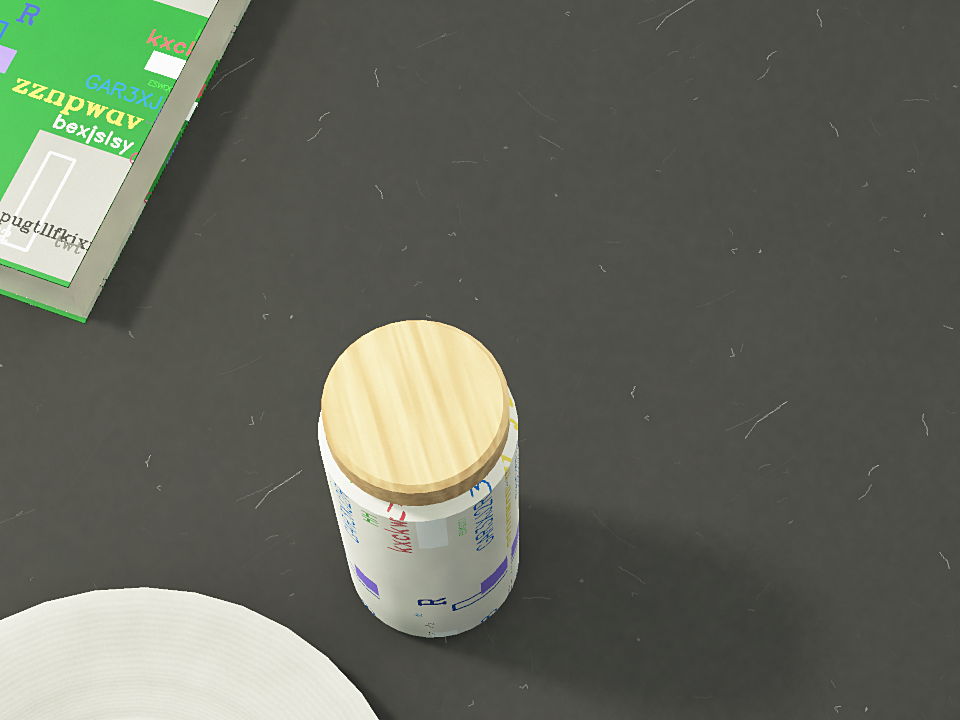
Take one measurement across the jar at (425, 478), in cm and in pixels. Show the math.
True span ~ 6.2 cm
Edge pixels: (328, 480), (517, 477)
Span in pixels = sqrt((517 - 328)**2 + (480 - 477)**2) = 189 px
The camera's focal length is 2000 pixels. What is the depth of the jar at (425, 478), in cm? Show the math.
Distance = focal length * true span / span in pixels = 2000 * 6.2 / 189 = 65.6 cm
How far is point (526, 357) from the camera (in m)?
0.793
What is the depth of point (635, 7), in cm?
86.2
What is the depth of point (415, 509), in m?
0.626
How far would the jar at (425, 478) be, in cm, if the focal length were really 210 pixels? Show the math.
Distance = focal length * true span / span in pixels = 210 * 6.2 / 189 = 6.9 cm
